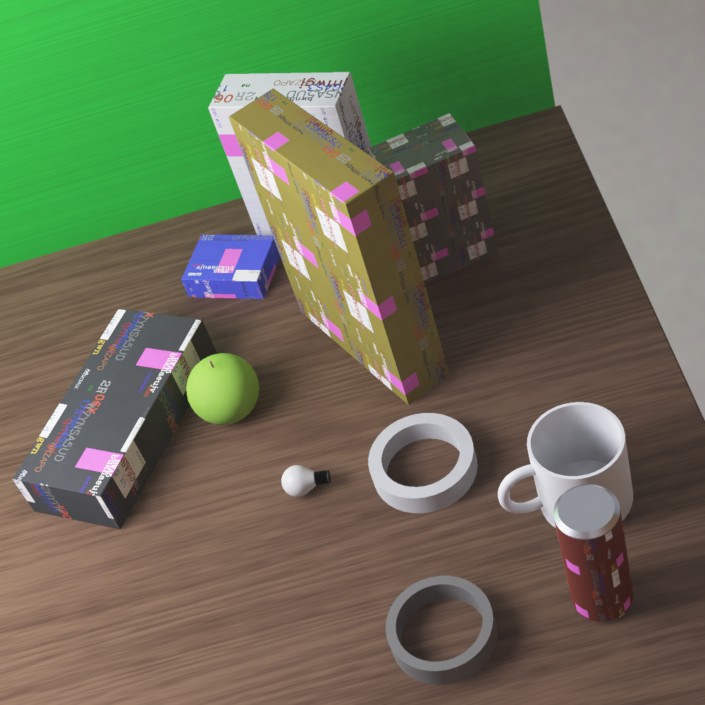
[request] Can you measure the can seen at x=594, y=552 to the point at x=162, y=402 (m)? Format: JSON
[reply] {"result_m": 0.51}
[request] What distance is the box seen at x=115, y=419 from the camera at (m)? Format: JSON
[reply] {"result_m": 1.40}
[request] distance camera the point at x=357, y=271
Measure in m. Format: JSON
[reply] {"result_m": 1.28}
[request] ok so the point at x=60, y=629 and the point at x=220, y=163, which one is further away from the camera in this shot
Format: JSON
[reply] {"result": "point at x=220, y=163"}
[request] Check which of the point at x=162, y=402 and the point at x=443, y=684 is farther from the camera. Format: JSON
[reply] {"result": "point at x=162, y=402"}
[request] For this image, determine the depth of the can seen at x=594, y=552. Measure in m. Format: JSON
[reply] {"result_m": 1.10}
[request] How much more distant than the point at x=602, y=614 is the point at x=501, y=409 (m)? Format: JSON
[reply] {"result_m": 0.20}
